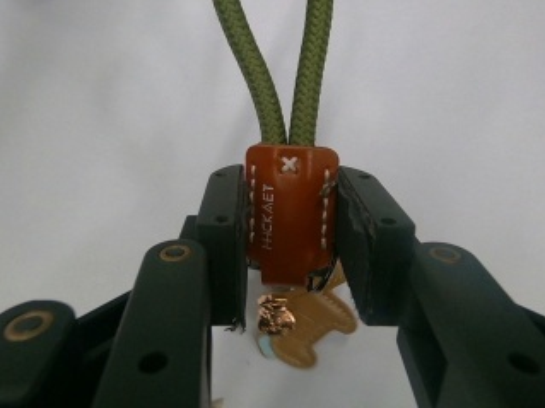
width of the copper-coloured charm at (277, 320)? Answer: ~14 millimeters
